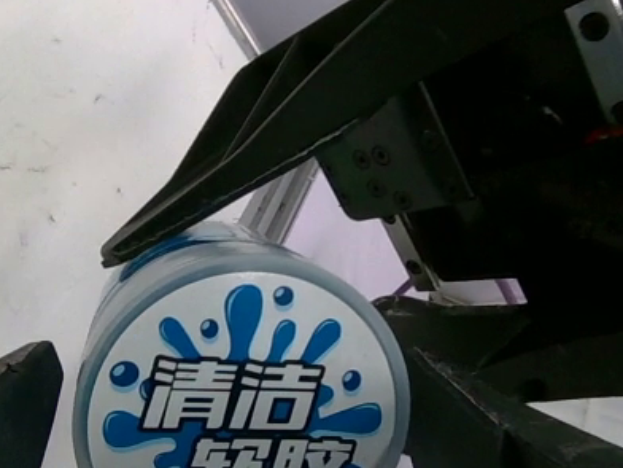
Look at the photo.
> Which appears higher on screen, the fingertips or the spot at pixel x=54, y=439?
the fingertips
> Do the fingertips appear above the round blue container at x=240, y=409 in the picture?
yes
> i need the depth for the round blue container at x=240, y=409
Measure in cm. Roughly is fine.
around 12 cm
